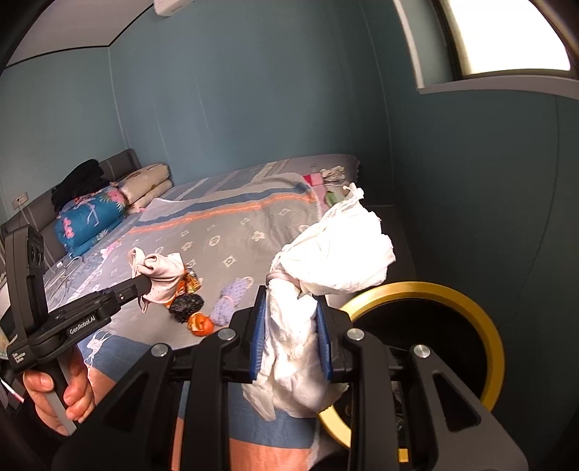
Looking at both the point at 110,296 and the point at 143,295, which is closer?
the point at 110,296

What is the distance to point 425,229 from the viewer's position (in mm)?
862

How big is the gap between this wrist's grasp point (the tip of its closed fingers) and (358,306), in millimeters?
222

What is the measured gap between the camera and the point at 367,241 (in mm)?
125

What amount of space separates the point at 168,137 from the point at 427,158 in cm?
221.6

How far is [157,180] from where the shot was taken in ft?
6.021

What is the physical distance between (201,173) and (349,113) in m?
1.451

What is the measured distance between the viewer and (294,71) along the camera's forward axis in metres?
1.322

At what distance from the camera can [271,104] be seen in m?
1.509

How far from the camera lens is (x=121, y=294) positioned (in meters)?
0.155

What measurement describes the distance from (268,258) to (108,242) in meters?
1.314

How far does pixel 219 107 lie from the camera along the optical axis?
1594mm

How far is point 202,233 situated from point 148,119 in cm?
195.0

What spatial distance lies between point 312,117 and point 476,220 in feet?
4.644

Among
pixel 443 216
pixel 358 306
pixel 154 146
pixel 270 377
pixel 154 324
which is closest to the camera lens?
pixel 270 377

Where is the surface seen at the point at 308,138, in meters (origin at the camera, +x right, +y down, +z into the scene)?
(0.133, -0.737, 1.598)

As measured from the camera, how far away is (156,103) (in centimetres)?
165.7

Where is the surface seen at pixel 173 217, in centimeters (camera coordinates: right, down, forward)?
(-60.4, -8.8, 102.2)

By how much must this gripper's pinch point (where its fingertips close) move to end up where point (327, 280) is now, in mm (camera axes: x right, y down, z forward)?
(17, -13, -18)

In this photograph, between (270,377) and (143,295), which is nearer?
(270,377)

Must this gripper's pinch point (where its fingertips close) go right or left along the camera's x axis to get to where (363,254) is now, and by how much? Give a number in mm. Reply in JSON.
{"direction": "right", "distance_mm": 39}

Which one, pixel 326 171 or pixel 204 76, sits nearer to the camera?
pixel 326 171

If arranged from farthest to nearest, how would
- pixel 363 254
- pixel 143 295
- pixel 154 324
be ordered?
pixel 154 324 → pixel 143 295 → pixel 363 254

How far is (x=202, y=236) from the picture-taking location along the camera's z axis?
0.775 m

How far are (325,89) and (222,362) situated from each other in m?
1.716

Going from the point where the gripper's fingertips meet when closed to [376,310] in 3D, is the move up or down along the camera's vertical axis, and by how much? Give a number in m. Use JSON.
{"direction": "down", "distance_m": 0.084}

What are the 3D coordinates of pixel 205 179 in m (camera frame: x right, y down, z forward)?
(-0.776, -0.501, 1.871)
